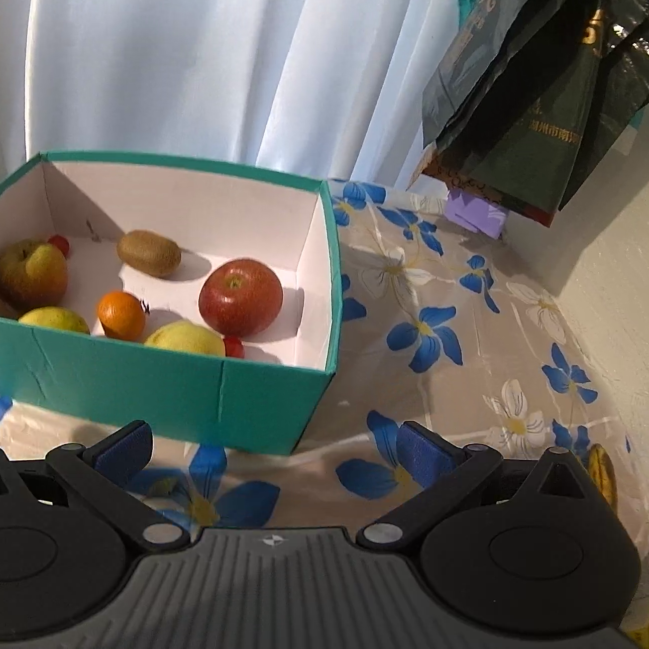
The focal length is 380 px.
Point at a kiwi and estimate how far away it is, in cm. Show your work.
Pixel: (149, 252)
Endpoints: (140, 272), (157, 233)
Span in pixels = sqrt((157 - 140)^2 + (272 - 233)^2) = 43 px
Physical span ≈ 3.8 cm
Distance = focal length * physical span / span in pixels = 380 * 3.8 / 43 = 33.6 cm
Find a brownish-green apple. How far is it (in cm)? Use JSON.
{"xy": [30, 273], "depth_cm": 25.1}
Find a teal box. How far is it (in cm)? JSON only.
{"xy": [128, 370], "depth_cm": 18.2}
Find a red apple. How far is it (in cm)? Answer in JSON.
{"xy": [241, 296], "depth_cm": 28.3}
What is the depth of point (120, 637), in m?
0.03
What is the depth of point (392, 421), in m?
0.29
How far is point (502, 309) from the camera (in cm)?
41.6
